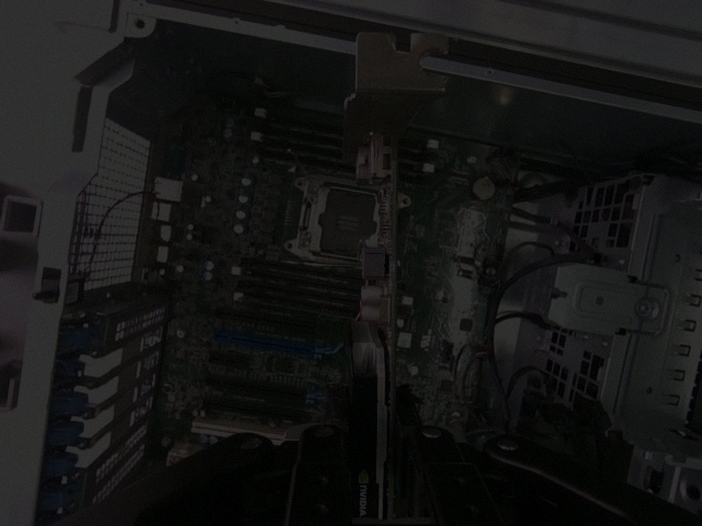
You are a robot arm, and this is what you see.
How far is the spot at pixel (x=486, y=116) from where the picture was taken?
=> Around 31.2 centimeters.
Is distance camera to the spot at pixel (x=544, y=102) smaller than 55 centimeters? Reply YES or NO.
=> YES.
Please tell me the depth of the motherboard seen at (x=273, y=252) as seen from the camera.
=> Around 38.1 centimeters.
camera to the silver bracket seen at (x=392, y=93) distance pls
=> Around 12.2 centimeters.
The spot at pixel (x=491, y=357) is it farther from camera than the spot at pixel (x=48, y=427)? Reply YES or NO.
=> YES.
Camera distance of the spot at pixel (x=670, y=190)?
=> Around 31.2 centimeters.
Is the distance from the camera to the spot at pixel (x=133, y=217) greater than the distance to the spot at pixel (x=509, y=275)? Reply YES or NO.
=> NO.
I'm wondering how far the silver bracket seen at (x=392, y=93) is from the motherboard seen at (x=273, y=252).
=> Around 27.3 centimeters.
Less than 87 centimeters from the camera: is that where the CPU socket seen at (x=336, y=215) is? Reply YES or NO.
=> YES.
